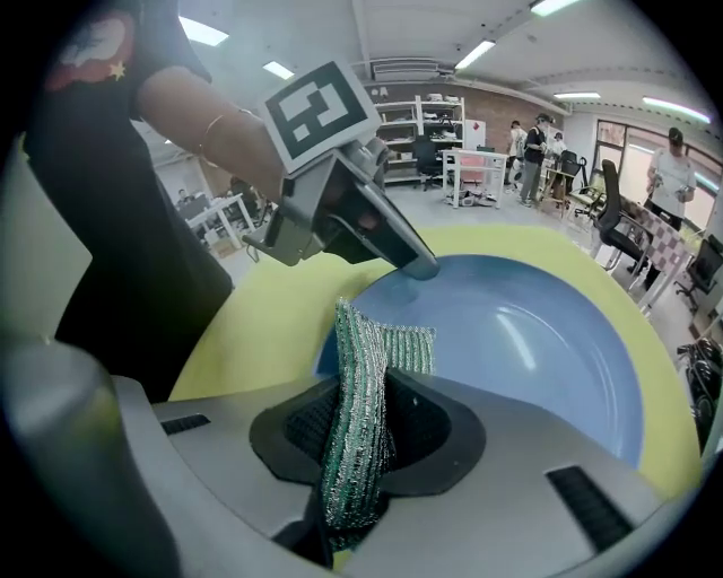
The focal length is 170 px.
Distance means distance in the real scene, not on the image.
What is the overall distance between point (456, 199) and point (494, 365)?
9.043 feet

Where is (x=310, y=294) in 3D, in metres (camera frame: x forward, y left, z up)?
(0.216, 0.080, -0.009)

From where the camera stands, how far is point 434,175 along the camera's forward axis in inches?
121.68

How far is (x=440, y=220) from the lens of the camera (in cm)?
205.8

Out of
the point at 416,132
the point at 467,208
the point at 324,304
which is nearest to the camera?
the point at 324,304

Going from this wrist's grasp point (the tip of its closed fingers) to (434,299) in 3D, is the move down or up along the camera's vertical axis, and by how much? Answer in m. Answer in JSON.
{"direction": "up", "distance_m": 0.040}

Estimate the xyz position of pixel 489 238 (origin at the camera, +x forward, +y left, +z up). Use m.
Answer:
(0.249, -0.201, 0.083)

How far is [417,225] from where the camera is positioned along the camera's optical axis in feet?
6.741

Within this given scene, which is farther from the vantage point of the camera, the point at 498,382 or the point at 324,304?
the point at 324,304

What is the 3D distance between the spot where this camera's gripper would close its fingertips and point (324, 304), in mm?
109

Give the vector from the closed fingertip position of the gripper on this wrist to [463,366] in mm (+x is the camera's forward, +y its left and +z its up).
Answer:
(22, -87, -15)

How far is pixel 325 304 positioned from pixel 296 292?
2.14 inches

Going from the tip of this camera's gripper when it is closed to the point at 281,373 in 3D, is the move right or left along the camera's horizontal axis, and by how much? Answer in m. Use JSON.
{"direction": "left", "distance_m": 0.080}

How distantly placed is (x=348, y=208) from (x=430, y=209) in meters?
2.659

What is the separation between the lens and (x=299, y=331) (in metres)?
0.177

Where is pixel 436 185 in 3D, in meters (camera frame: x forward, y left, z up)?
(3.189, -1.404, 2.177)

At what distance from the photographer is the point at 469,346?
137 mm

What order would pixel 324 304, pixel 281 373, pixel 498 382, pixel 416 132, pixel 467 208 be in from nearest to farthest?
1. pixel 498 382
2. pixel 281 373
3. pixel 324 304
4. pixel 467 208
5. pixel 416 132

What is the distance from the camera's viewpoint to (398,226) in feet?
0.415

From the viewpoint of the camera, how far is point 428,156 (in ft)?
9.724

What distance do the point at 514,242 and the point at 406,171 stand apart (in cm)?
406.8

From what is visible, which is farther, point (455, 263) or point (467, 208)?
point (467, 208)

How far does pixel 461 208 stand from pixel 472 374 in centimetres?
280.6

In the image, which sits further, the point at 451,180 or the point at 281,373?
the point at 451,180

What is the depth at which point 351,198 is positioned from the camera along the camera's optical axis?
112 mm

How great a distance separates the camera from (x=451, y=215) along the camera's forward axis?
213.6 centimetres

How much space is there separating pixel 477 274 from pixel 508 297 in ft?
0.147
